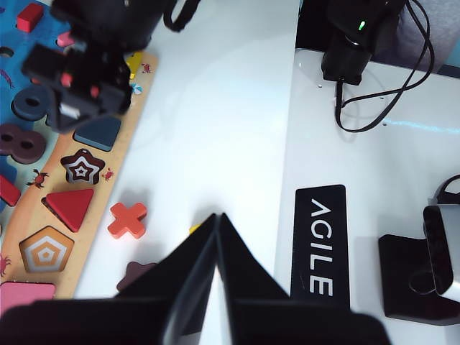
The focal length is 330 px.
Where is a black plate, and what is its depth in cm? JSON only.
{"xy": [320, 240], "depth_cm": 48.5}
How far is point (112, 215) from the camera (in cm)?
38.4
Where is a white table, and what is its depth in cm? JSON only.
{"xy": [216, 108], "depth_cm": 50.1}
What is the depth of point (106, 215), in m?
0.382
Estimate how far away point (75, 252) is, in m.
0.349
